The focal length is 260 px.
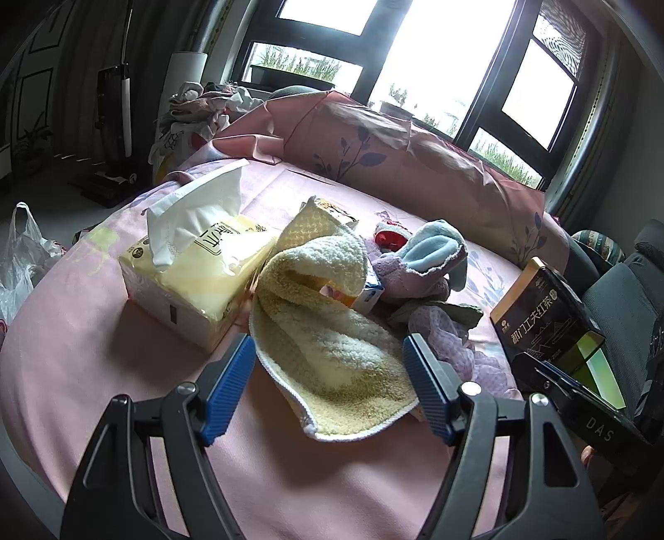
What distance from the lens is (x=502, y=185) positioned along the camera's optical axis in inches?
24.19

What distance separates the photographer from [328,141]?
559 millimetres

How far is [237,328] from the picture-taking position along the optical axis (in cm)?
18.8

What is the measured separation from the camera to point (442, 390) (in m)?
0.074

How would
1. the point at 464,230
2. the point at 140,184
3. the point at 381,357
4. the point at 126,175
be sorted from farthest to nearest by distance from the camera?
1. the point at 140,184
2. the point at 126,175
3. the point at 464,230
4. the point at 381,357

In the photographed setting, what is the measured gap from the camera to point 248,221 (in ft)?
0.713

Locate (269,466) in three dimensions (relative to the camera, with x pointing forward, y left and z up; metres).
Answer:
(0.114, 0.038, -0.114)

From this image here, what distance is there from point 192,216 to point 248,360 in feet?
0.401

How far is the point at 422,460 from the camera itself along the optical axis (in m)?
0.143

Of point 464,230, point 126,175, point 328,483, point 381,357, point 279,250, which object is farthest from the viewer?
point 126,175

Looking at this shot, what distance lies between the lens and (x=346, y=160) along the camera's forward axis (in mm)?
580

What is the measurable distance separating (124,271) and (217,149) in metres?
0.404

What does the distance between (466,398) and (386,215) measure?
455 mm

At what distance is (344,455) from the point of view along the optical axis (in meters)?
0.135

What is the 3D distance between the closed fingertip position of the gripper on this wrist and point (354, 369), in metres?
0.053

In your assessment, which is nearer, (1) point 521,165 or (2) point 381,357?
(2) point 381,357

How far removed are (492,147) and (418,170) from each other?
0.997 metres

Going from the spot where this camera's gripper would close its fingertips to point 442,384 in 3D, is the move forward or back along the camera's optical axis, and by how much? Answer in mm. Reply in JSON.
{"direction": "back", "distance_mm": 54}

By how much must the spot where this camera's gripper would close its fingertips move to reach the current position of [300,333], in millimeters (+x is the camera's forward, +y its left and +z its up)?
(46, 23, -9)

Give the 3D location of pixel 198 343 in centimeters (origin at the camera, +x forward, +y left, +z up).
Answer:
(15.7, 9.5, -5.0)

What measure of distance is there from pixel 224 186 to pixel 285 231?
6.8 centimetres

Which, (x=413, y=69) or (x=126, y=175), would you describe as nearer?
(x=126, y=175)

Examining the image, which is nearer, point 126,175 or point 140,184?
point 126,175

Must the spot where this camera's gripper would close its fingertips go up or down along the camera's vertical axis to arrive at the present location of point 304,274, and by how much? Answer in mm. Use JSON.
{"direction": "up", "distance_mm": 33}

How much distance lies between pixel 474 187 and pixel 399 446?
65.0cm

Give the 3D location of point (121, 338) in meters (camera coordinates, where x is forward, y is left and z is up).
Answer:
(0.132, 0.153, -0.048)

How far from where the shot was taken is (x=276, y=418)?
143 mm
